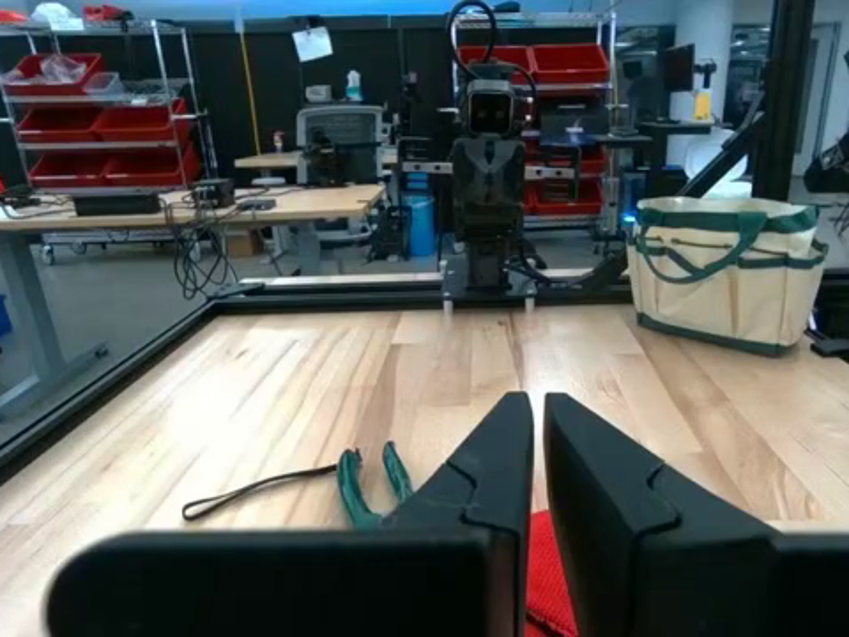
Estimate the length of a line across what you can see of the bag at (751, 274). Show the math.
Actual size ≈ 19.2 cm
Opposite edges: (629, 256), (818, 285)
Size in pixels = √((818 - 629)² + (285 - 256)²) = 191 px
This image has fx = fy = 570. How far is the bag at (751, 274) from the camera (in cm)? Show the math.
Distance from the camera = focal length · actual size / size in pixels = 570 · 19.2 / 191 = 57.3 cm
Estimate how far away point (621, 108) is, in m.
4.483
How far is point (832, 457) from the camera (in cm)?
42.3
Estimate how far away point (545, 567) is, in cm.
31.8
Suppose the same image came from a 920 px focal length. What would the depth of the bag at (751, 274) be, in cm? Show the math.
Distance from the camera = focal length · actual size / size in pixels = 920 · 19.2 / 191 = 92.5 cm
